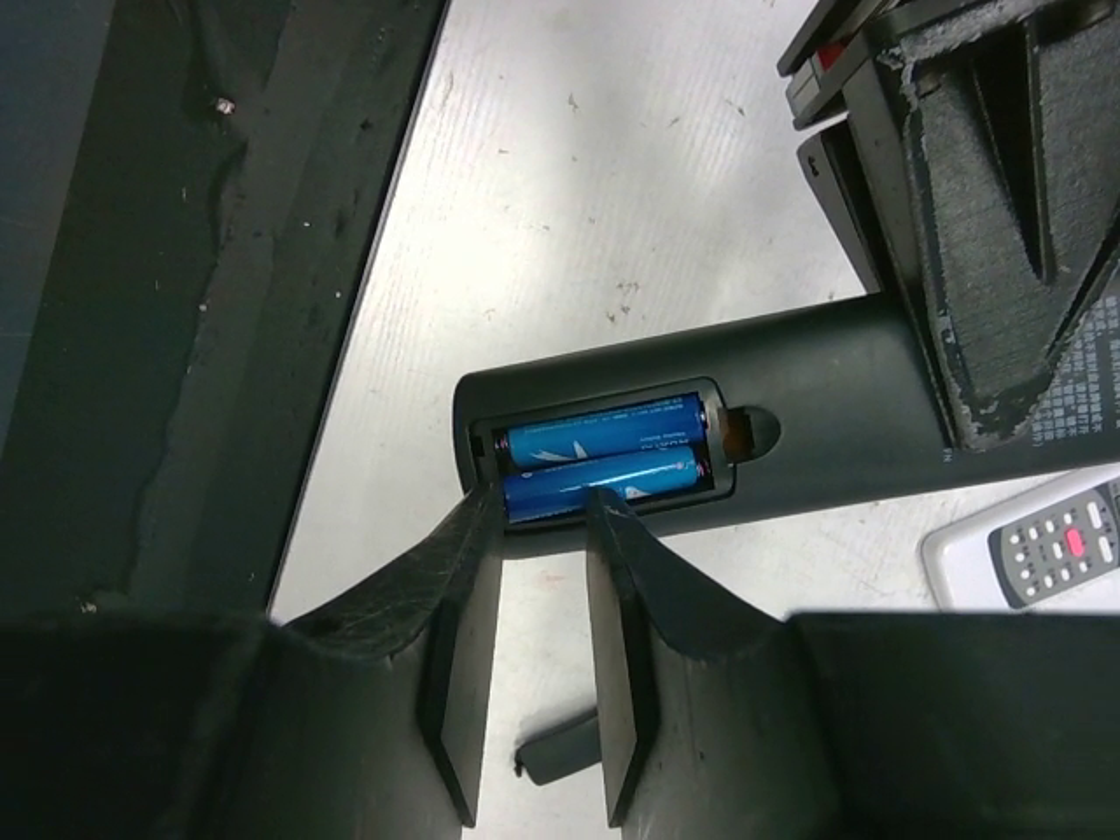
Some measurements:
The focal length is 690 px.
Check the length of the blue battery at [671, 420].
1: 0.033 m
2: 0.046 m
3: 0.065 m
Answer:
2
Tell me which of the white remote and the blue battery at [671, 420] sits nearer to the lens.
1: the white remote
2: the blue battery
Answer:
2
